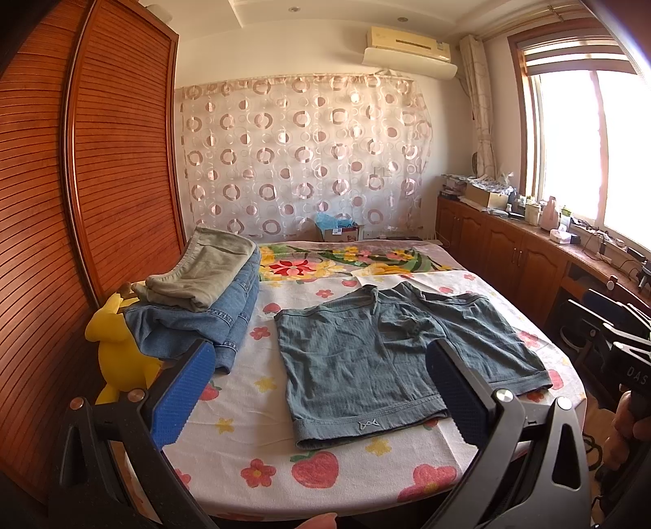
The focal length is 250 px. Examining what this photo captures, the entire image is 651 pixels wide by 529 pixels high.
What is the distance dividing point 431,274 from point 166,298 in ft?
1.834

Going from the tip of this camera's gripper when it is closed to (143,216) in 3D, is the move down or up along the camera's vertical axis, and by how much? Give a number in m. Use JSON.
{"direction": "up", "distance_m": 0.271}

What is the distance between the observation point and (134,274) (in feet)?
2.549

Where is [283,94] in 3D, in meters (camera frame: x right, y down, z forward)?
(-0.290, -1.453, 1.645)

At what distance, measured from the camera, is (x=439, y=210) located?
6.778 feet

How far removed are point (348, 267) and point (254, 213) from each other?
3.808 feet

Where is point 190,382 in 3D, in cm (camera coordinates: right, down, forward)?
(-4.9, 4.2, 8.1)

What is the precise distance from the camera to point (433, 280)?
54.2 cm

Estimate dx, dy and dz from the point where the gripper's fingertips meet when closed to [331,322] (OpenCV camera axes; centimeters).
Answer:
(2.0, 4.6, 27.8)

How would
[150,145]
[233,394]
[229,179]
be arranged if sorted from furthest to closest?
[229,179]
[150,145]
[233,394]

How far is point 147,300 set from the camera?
30.2cm

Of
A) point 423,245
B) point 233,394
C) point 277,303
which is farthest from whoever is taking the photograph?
point 423,245

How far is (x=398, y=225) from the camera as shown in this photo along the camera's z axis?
2.143 meters

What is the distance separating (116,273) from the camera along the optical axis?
26.03 inches

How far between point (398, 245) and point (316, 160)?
0.995 m

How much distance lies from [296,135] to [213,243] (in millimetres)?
1721

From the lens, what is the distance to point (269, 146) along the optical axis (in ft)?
5.984

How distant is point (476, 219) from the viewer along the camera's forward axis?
5.218 feet

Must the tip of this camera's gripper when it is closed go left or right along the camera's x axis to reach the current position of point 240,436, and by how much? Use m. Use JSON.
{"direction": "left", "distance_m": 0.087}

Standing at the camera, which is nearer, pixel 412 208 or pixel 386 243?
pixel 386 243

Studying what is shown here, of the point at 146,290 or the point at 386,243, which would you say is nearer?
the point at 146,290

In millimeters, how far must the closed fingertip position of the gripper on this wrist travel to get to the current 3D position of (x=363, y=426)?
171

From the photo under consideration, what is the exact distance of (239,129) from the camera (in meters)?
1.733

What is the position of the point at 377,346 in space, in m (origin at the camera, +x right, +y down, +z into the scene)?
(0.087, 0.109, 0.358)

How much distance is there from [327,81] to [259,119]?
0.646 meters

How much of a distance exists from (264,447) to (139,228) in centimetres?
96.4

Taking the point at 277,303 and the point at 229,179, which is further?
the point at 229,179
